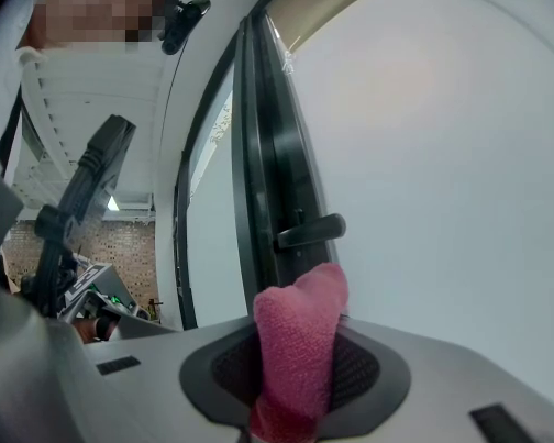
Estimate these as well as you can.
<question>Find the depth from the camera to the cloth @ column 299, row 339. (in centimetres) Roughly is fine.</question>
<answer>about 7 centimetres</answer>
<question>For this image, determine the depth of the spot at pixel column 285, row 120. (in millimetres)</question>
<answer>about 328 millimetres</answer>
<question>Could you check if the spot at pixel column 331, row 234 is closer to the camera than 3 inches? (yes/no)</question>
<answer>no</answer>
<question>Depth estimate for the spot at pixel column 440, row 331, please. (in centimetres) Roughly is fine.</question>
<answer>about 12 centimetres</answer>
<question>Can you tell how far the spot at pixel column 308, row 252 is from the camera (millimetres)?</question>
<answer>about 255 millimetres</answer>
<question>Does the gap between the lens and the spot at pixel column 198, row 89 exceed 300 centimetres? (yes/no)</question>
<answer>no</answer>
